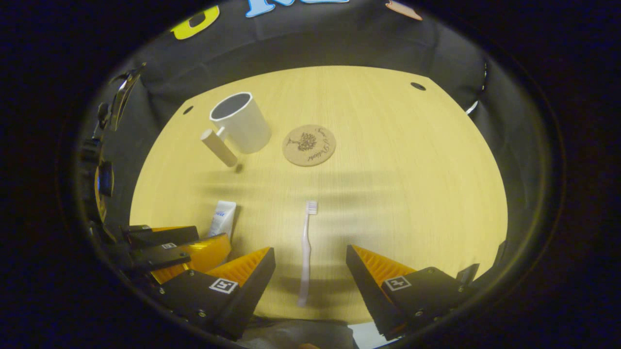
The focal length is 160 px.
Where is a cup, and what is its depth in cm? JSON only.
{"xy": [236, 115], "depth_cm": 18.7}
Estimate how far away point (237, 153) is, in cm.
27.6
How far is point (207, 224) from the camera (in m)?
0.22
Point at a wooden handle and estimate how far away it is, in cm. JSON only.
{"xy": [210, 138], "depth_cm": 16.4}
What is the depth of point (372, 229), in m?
0.19
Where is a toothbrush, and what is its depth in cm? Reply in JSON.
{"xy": [311, 204], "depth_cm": 21.5}
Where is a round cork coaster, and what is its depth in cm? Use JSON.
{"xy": [309, 143], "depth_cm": 26.2}
